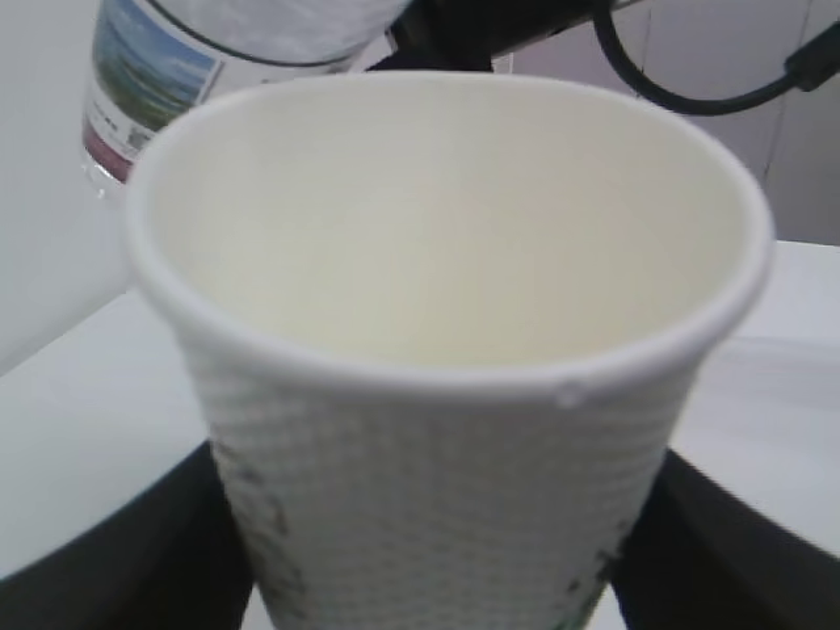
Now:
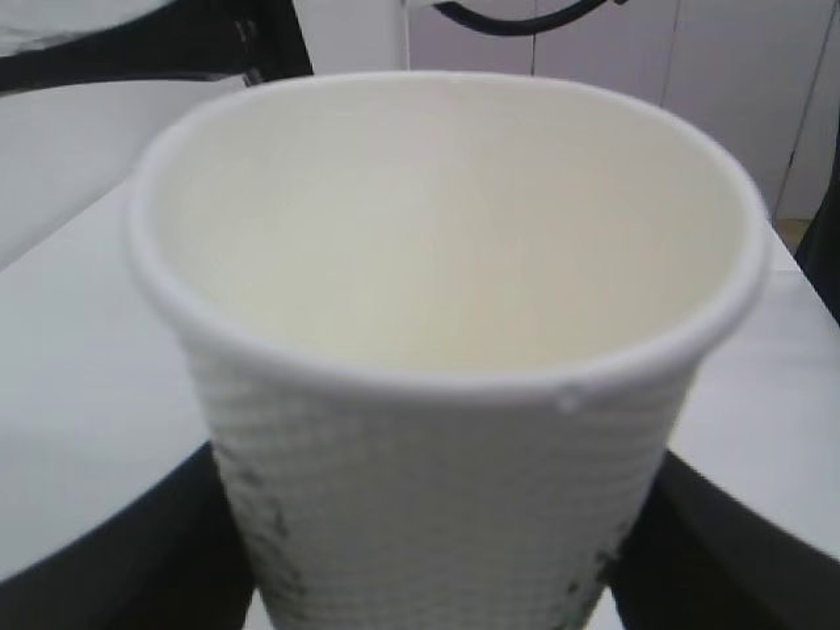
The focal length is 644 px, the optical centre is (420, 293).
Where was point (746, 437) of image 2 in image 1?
out of view
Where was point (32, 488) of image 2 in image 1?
hidden
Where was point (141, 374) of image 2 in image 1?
hidden
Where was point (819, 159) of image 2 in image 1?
out of view
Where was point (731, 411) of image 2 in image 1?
out of view
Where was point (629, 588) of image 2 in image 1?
on the gripper
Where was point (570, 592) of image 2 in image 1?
on the gripper
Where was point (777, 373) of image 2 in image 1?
out of view
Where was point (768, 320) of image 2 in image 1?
out of view
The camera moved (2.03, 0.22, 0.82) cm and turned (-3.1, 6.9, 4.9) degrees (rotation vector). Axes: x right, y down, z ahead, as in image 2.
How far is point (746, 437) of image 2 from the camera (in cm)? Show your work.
Match in image 1: out of view, so can't triangulate
Depth: about 34.2 cm
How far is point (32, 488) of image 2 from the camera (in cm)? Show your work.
Match in image 1: hidden, so can't triangulate
Depth: about 32.1 cm
